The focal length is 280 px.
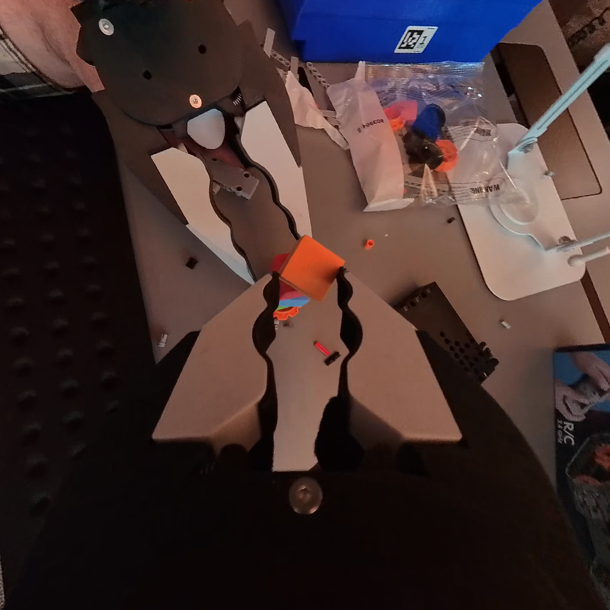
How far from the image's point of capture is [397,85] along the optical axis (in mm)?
316

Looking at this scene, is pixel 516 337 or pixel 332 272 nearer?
pixel 332 272

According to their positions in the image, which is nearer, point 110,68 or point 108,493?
point 108,493

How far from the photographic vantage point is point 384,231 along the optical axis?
30.2 cm

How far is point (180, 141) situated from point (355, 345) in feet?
0.513

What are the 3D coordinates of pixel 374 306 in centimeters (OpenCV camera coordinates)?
(2.6, 0.0, 10.5)

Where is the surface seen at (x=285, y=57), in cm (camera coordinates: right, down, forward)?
(-2.1, -27.8, 31.1)

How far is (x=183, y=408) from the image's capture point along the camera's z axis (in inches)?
2.72

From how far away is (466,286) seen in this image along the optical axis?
314 mm

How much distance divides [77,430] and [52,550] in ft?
0.613

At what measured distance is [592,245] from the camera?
375mm

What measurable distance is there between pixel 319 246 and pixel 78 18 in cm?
14.8

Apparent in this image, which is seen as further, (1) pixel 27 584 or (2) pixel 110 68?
(2) pixel 110 68

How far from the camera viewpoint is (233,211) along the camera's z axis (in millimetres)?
266

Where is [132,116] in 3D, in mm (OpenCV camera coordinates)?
(-88, -97, 145)

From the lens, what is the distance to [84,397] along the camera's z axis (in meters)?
0.196

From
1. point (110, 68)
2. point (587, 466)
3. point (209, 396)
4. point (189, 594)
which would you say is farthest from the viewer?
point (587, 466)

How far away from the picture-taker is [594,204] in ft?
1.286

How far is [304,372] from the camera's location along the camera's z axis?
0.834ft

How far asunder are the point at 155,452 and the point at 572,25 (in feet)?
8.101

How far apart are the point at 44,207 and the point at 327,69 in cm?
31.9

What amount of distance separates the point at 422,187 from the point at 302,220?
0.157 metres

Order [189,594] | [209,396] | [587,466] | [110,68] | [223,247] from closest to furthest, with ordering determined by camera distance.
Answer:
1. [189,594]
2. [209,396]
3. [110,68]
4. [223,247]
5. [587,466]
